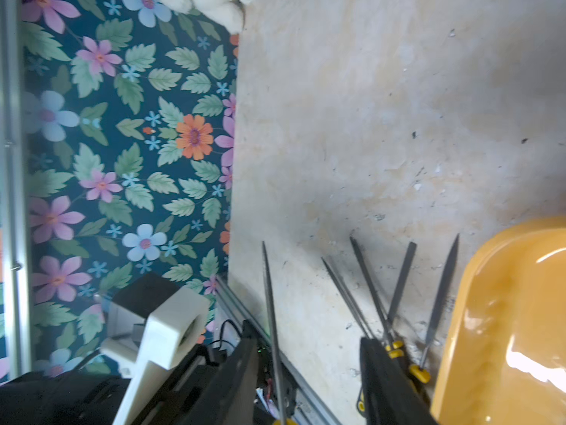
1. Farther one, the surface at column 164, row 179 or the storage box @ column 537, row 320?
the surface at column 164, row 179
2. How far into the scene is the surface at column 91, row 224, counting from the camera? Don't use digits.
twenty-three inches
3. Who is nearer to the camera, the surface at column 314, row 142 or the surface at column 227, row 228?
the surface at column 314, row 142
